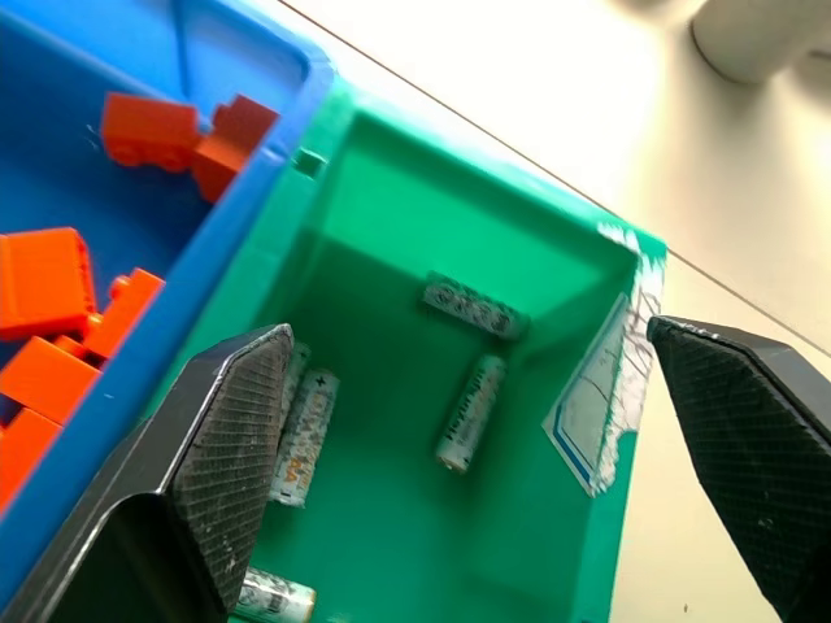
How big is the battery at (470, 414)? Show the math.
Actual size ≈ 4.9 cm
Opposite edges: (448, 466), (495, 357)
Size in the image = √((495 − 448)² + (466 − 357)²) = 119 px
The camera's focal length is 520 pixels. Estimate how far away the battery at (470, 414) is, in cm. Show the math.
Depth = focal length × actual size / size in the image = 520 × 4.9 / 119 = 21.4 cm
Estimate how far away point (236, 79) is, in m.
0.187
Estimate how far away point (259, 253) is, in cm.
12.5
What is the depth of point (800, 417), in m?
0.063
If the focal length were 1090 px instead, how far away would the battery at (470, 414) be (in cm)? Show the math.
Depth = focal length × actual size / size in the image = 1090 × 4.9 / 119 = 44.9 cm
